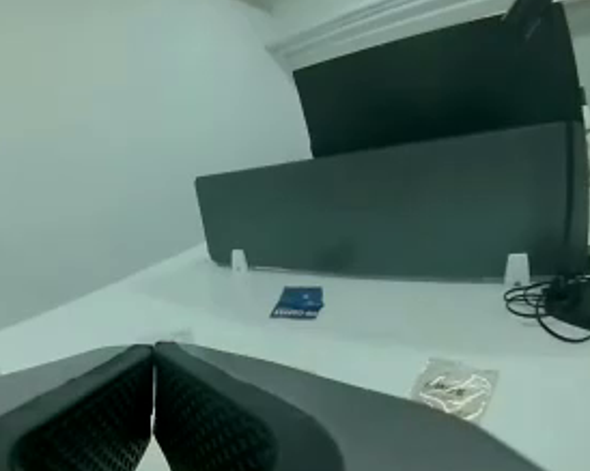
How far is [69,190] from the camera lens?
1.255 metres

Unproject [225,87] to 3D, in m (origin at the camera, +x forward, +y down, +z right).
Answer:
(2.368, -1.166, -0.490)

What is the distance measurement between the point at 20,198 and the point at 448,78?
1.543 metres

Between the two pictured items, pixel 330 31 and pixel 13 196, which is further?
pixel 330 31

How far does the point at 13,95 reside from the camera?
0.971m

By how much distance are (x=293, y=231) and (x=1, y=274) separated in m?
1.211

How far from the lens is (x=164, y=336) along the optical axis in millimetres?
547

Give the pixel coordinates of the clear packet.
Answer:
[457,390]

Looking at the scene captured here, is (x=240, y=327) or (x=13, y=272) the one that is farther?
(x=13, y=272)

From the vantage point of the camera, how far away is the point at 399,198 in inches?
24.67

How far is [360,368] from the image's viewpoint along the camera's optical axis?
45.1 cm

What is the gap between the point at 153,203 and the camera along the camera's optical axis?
5.645ft

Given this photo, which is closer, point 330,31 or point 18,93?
point 18,93

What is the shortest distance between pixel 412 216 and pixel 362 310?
18.9 cm

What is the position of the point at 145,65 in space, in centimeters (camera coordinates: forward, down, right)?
(166.9, -105.4, -85.7)

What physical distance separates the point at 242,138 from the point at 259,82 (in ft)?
2.355

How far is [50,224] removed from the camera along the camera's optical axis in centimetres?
117.3

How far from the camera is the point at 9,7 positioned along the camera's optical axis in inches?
34.84
